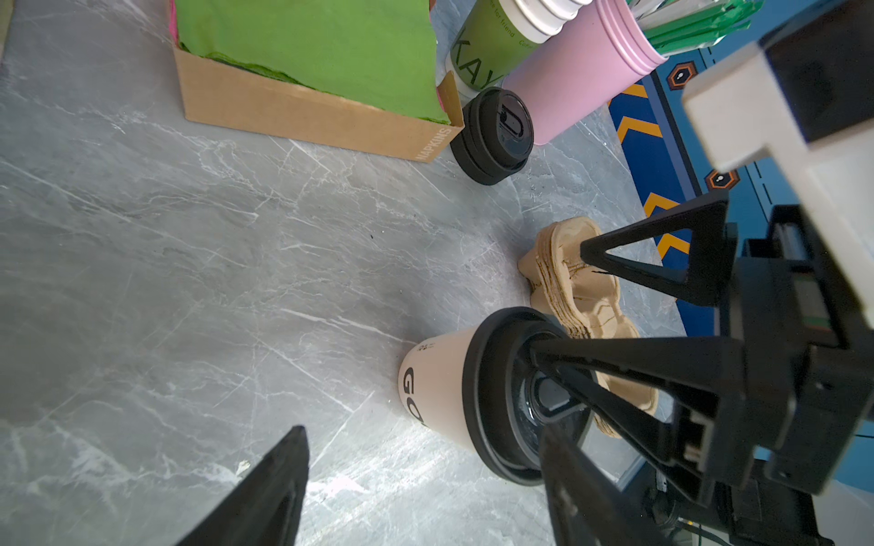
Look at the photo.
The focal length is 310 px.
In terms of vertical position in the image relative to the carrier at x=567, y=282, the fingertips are further down.
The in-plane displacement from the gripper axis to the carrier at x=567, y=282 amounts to 13.8 cm right and 6.0 cm down.
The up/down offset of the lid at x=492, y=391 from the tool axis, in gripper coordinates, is 3.4 cm down.
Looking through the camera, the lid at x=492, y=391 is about 15.5 cm away.
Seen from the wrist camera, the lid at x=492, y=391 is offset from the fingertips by 3.3 cm right.
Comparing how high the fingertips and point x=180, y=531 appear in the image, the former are higher.
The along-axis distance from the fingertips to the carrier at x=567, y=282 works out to 19.9 cm.
